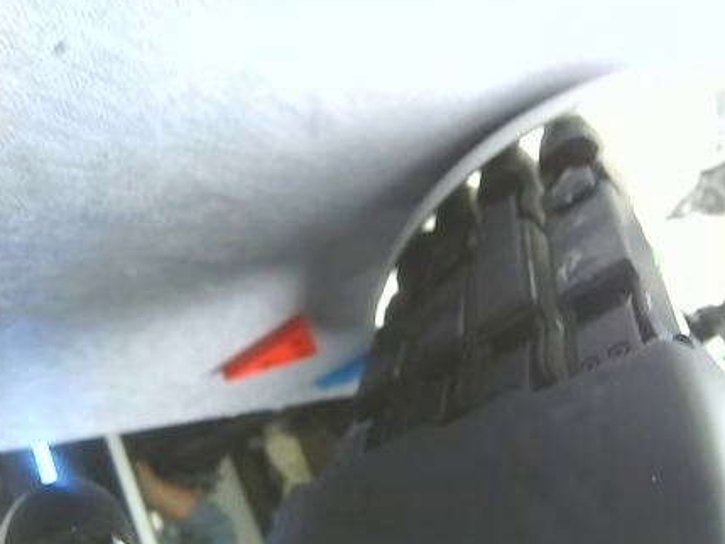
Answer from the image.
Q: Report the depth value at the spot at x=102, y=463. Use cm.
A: 55.9 cm.
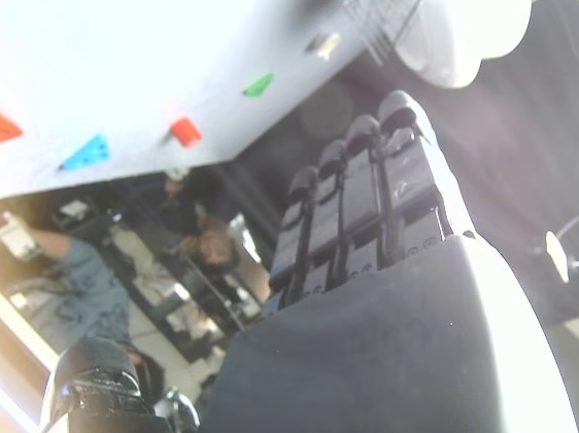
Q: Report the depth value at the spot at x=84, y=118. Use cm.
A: 31.7 cm.
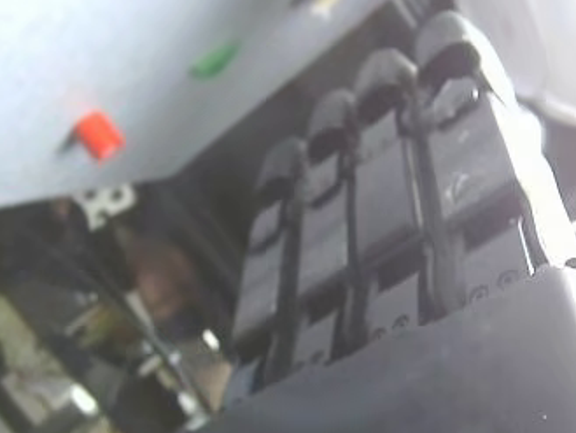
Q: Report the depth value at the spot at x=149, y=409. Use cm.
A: 231.3 cm.
